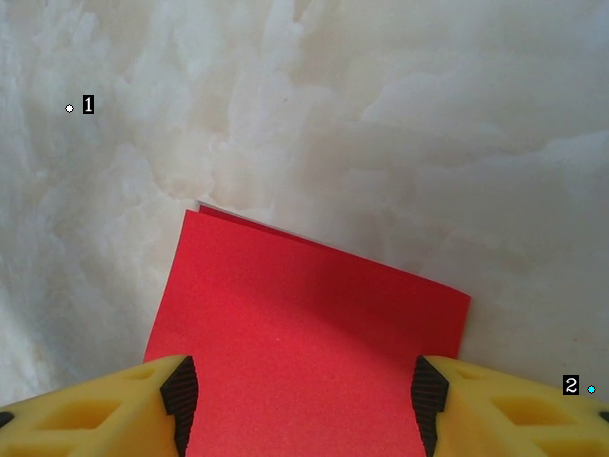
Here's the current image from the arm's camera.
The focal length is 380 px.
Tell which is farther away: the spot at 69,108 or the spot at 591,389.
the spot at 69,108
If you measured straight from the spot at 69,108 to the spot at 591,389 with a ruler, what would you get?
9.3 inches
